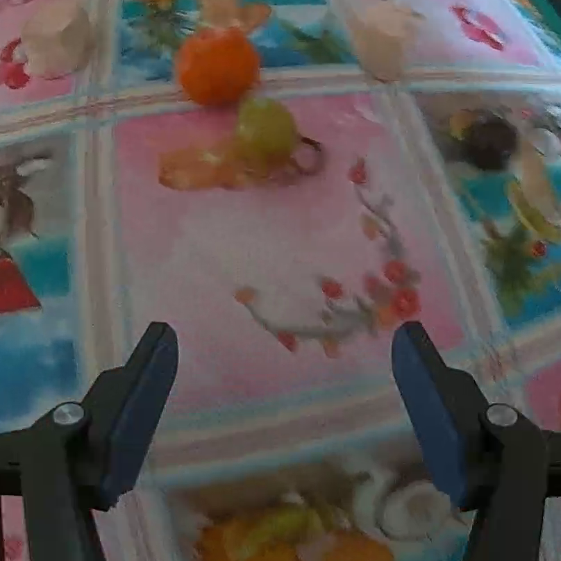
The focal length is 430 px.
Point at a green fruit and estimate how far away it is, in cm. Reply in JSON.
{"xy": [267, 134], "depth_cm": 16.0}
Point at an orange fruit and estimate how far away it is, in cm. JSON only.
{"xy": [217, 65], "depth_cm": 16.6}
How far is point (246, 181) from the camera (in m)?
0.171
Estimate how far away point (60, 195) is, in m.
0.159
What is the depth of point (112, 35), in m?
0.202
